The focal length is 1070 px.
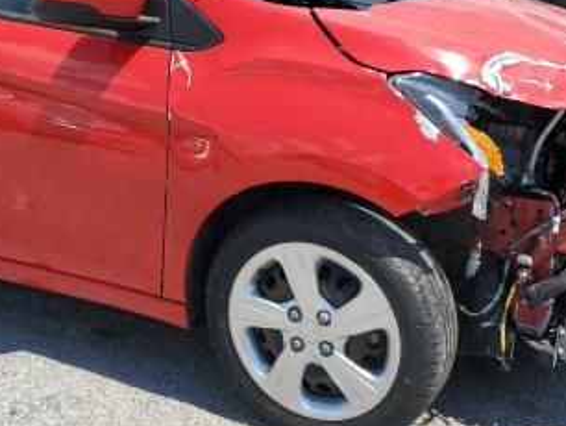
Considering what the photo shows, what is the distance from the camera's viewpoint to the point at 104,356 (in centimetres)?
372

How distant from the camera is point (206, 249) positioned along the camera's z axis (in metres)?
3.23

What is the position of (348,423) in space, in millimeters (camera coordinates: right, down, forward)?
(183, 596, 3119)

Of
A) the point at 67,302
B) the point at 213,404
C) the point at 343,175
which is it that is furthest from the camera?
the point at 67,302

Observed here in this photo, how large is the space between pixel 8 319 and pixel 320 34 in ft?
5.78

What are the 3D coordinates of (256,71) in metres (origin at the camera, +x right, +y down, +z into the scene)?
(-0.08, -0.40, 3.03)

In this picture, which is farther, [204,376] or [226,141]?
[204,376]

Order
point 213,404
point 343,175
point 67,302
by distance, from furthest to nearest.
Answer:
point 67,302
point 213,404
point 343,175

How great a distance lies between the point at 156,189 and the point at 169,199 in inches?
2.0

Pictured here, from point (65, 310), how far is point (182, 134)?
4.30 feet

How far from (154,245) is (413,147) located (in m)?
0.87

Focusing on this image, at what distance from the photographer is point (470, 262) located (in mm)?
3100

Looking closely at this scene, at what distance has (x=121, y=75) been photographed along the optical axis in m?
3.17

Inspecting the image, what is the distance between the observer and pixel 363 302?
2998 millimetres

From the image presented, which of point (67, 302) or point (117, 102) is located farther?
point (67, 302)

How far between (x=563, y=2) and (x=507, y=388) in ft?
21.3

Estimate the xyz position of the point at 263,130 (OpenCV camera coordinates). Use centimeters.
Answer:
(-5, -23, 298)

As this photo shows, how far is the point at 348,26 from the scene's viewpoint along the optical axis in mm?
3039

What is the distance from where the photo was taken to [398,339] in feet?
9.81

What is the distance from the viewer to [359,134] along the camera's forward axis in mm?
2888

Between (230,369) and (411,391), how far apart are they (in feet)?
1.85

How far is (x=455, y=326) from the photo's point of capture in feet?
10.0
